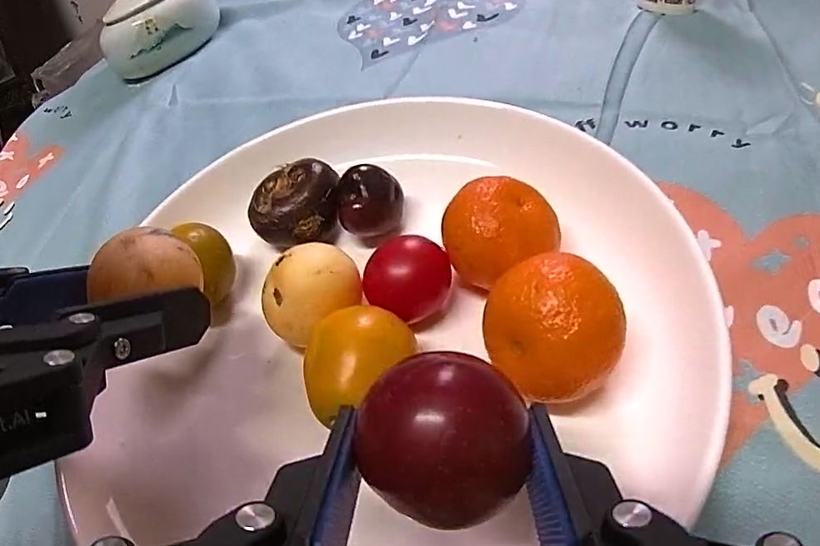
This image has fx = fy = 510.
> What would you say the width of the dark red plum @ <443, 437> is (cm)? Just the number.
3.8
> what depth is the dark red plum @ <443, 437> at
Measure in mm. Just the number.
95
